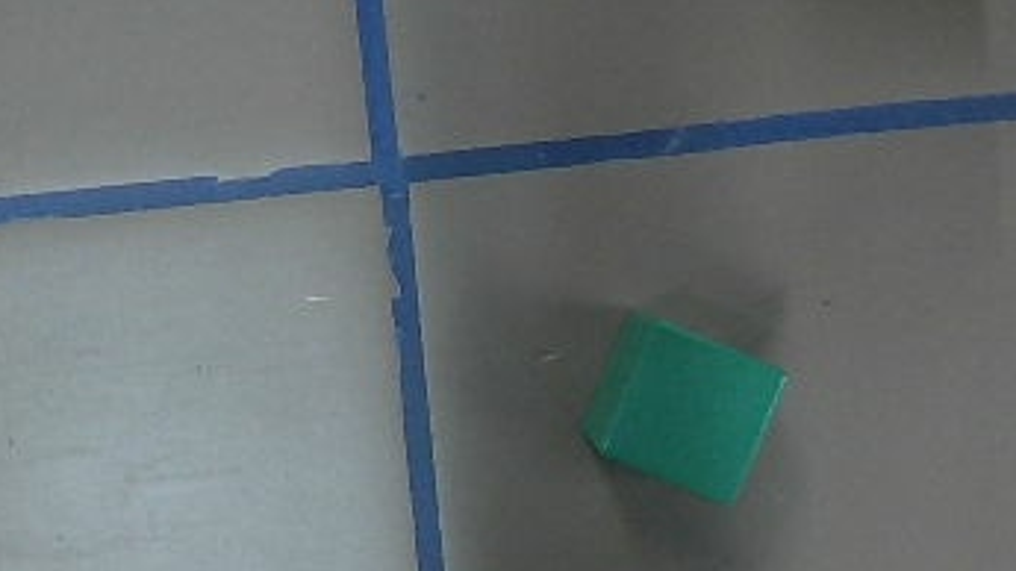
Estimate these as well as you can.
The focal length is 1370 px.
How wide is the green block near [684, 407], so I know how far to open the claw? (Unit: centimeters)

roughly 5.5 centimeters

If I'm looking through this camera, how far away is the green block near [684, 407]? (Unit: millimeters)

Its depth is about 452 millimeters.

